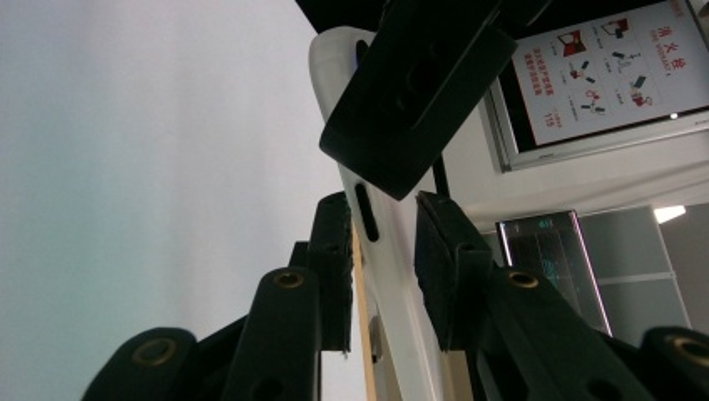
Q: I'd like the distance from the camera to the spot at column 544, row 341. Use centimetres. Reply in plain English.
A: The range from the camera to the spot at column 544, row 341 is 5.3 cm.
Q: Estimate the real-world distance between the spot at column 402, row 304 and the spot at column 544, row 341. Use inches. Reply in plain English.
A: The straight-line distance between the spot at column 402, row 304 and the spot at column 544, row 341 is 1.3 in.
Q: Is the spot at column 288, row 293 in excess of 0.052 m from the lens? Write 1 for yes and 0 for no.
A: 1
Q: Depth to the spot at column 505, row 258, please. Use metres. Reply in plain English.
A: The camera is separated from the spot at column 505, row 258 by 1.747 m.
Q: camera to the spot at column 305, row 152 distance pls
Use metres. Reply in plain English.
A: Relative to the camera, the spot at column 305, row 152 sits at a depth of 0.409 m.
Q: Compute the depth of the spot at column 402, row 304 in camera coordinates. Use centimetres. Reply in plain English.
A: From where the picture was taken, the spot at column 402, row 304 is about 8.1 cm away.
